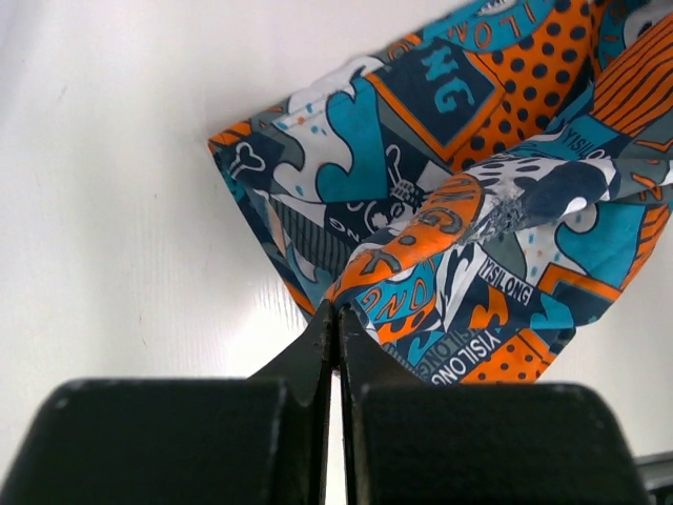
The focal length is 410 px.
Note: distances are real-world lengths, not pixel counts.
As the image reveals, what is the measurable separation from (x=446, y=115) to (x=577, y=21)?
136mm

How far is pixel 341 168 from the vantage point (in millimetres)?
324

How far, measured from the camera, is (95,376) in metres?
0.319

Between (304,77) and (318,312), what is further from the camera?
(304,77)

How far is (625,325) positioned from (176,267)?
1.423 ft

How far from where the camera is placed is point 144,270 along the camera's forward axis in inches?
12.57

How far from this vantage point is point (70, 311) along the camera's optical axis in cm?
31.2

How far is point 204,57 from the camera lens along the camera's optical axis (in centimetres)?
31.4

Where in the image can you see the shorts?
[473,189]

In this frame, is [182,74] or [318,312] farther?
[182,74]

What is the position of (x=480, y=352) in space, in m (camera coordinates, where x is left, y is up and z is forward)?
(-0.114, -0.074, 0.329)

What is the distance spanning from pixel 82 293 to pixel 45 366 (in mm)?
62

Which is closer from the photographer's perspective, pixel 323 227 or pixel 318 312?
pixel 318 312

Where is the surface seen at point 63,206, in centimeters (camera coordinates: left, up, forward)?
(20.3, 3.9, 30.4)

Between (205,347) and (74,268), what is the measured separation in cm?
11.5

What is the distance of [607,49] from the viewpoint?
0.330 m

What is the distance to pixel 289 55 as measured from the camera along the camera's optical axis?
326mm

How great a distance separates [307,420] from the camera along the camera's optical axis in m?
0.050
